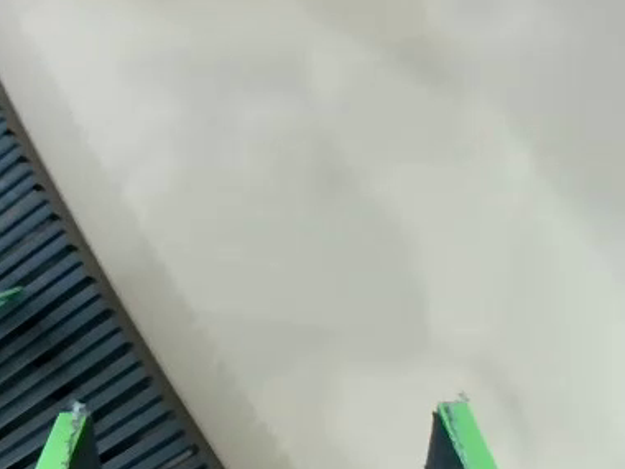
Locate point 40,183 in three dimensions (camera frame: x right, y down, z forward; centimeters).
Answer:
(-11.8, -2.3, 24.0)

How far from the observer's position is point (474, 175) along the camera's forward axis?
25.7 centimetres

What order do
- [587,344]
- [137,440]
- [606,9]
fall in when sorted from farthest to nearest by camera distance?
1. [606,9]
2. [587,344]
3. [137,440]

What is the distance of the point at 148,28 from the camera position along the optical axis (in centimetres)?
27.4

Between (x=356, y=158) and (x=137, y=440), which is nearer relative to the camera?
(x=137, y=440)

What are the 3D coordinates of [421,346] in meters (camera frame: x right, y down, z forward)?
(0.046, 0.047, 0.246)

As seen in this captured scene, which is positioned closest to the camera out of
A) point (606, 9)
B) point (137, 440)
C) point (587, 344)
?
point (137, 440)

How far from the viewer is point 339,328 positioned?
24.8 cm

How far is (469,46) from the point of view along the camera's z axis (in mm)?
268

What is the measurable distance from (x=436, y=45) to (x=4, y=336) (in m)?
0.235

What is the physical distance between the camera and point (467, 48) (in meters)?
0.268

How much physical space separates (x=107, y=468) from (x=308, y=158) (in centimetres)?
15.6

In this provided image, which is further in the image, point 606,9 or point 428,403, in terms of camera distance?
point 606,9

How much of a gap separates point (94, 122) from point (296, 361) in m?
0.145

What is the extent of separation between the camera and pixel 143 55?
0.890 feet

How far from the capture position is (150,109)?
26.6 centimetres

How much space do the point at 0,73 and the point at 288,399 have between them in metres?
0.219

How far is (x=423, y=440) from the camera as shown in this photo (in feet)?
0.782

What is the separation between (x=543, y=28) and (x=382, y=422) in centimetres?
20.1

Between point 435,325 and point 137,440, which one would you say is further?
point 435,325

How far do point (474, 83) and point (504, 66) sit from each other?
18 mm

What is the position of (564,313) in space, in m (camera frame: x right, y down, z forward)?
(0.112, 0.034, 0.246)

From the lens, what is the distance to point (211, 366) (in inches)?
9.70
